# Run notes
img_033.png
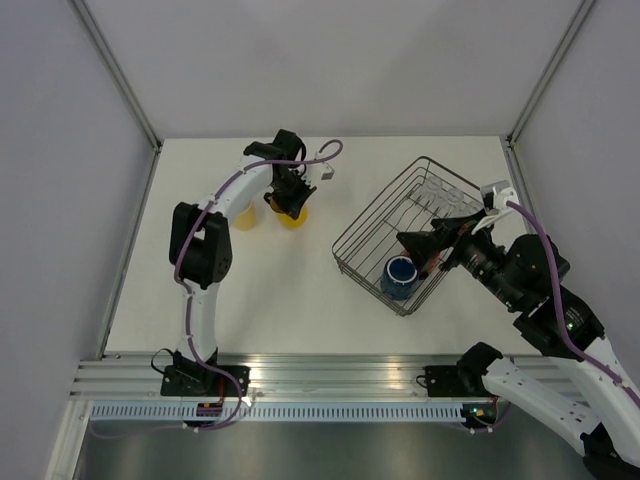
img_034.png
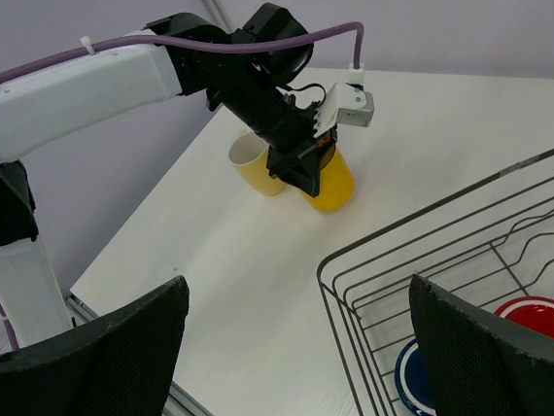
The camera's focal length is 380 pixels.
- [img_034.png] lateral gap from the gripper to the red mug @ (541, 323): right by 21.2 centimetres
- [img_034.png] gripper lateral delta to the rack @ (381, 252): right by 12.0 centimetres
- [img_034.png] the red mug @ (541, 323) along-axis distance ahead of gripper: 7.0 centimetres
